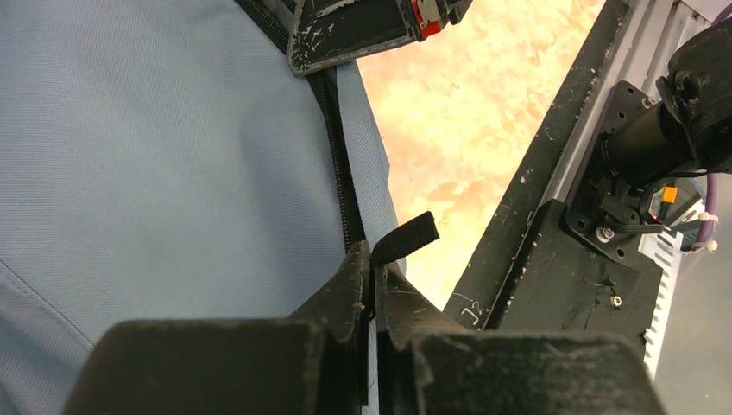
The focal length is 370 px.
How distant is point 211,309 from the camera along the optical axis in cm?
20.0

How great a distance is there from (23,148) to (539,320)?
0.327 m

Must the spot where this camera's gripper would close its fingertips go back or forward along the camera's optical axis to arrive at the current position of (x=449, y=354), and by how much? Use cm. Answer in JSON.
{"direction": "back", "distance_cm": 11.7}

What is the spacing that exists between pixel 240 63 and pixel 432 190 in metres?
0.160

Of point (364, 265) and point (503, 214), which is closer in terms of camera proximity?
point (364, 265)

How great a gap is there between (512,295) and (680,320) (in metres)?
0.159

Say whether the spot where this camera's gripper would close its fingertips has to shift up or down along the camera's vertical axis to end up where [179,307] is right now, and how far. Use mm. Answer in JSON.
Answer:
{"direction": "down", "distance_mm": 33}

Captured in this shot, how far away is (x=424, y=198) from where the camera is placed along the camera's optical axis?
0.284 meters

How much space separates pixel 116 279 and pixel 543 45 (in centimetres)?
41.7

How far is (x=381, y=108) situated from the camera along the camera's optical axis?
0.990 feet

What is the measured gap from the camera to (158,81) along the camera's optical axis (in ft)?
0.674

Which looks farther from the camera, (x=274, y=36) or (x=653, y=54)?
(x=653, y=54)

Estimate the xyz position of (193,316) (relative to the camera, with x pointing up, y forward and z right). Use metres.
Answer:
(-0.057, 0.197, -0.095)

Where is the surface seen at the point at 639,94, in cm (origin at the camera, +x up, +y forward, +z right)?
(11.6, 37.9, 27.4)

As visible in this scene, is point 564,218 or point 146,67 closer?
point 146,67

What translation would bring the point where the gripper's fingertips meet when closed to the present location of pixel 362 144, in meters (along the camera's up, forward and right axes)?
(0.053, 0.051, -0.005)

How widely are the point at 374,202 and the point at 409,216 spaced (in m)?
0.086

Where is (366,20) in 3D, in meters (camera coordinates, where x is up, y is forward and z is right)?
(0.086, 0.171, -0.003)

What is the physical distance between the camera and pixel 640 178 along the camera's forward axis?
0.309 m

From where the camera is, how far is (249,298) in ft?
0.680

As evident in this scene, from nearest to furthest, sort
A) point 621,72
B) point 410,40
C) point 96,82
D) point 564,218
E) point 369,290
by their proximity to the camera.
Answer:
point 369,290 < point 410,40 < point 96,82 < point 564,218 < point 621,72

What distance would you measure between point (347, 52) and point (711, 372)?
37.1 cm

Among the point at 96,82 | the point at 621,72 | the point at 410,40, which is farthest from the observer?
the point at 621,72

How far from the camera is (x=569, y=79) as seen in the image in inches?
15.72

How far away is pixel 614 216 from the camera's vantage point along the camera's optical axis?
0.998 ft

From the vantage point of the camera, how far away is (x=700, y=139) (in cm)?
24.4

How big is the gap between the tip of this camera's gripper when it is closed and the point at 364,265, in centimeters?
3.2
